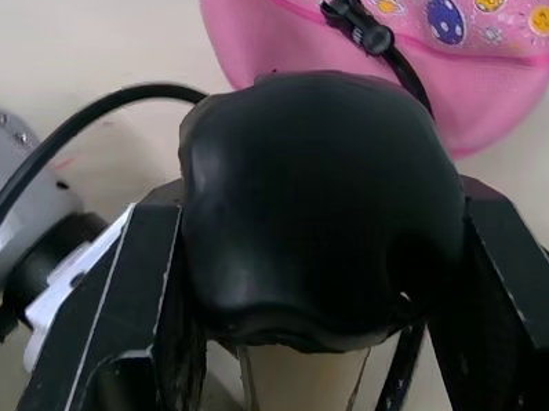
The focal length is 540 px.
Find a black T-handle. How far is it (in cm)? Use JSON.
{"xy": [319, 197], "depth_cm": 6.7}
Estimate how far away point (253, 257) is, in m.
0.064
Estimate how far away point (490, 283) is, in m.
0.064
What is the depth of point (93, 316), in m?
0.060
